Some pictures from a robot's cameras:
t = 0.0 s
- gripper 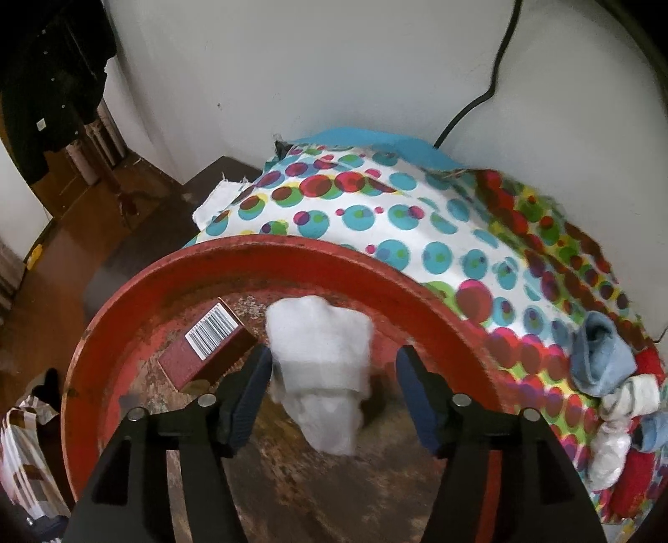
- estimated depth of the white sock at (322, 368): 4.5 inches
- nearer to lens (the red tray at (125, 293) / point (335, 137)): The red tray at (125, 293)
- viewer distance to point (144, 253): 15.9 inches
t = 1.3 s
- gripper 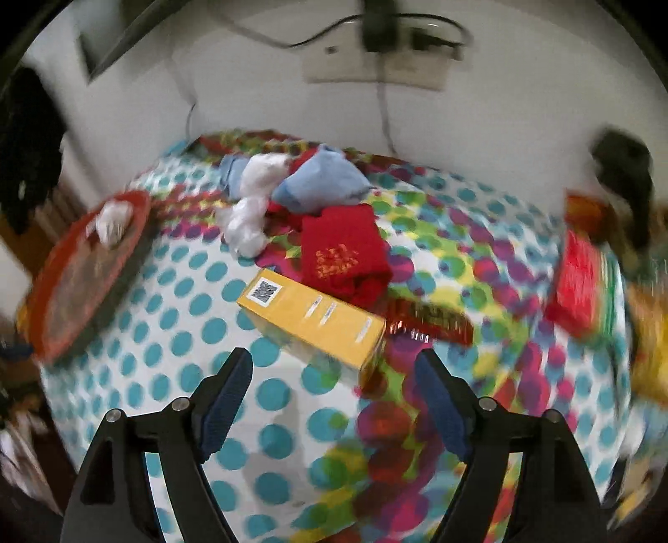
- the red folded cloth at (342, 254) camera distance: 6.8 inches
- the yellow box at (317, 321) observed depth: 5.4 inches
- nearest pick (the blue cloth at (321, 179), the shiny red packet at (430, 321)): The shiny red packet
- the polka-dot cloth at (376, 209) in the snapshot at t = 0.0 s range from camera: 7.5 inches
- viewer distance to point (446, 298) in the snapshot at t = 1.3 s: 7.6 inches
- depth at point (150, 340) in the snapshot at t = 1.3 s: 7.6 inches
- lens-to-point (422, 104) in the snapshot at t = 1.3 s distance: 9.1 inches
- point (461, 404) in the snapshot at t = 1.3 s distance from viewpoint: 2.7 inches
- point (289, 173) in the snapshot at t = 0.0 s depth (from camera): 8.9 inches
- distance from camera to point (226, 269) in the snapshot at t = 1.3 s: 9.2 inches
